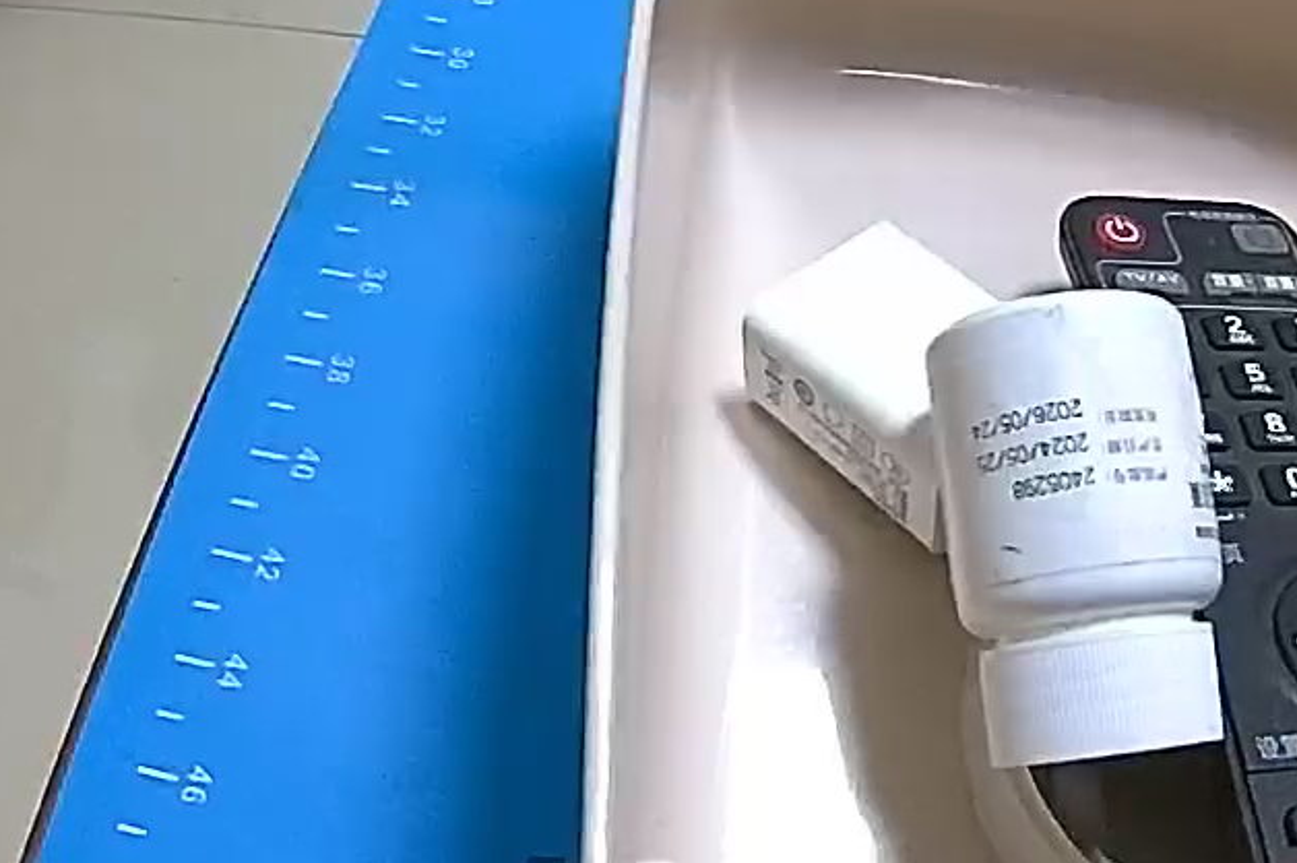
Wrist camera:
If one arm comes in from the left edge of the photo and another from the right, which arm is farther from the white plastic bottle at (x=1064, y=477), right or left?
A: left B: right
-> A
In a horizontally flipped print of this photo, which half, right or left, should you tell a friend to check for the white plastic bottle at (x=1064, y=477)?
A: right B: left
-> B
